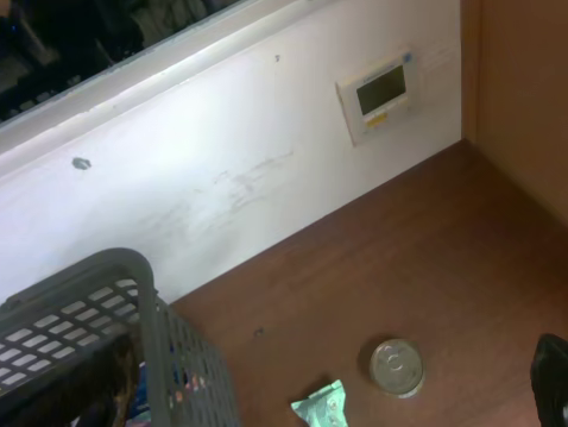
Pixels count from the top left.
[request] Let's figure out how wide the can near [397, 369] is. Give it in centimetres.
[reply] Roughly 7.4 cm
